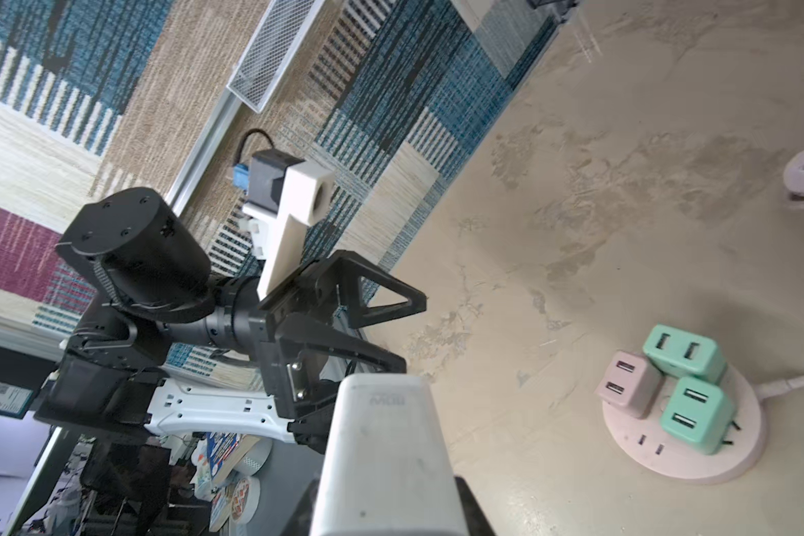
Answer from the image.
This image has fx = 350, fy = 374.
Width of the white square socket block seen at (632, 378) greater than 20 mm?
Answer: Yes.
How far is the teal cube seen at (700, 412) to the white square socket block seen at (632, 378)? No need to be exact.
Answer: Roughly 43 mm in a straight line.
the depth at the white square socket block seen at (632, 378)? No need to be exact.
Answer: Roughly 266 mm.
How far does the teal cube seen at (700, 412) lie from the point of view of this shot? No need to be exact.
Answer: Looks like 230 mm.
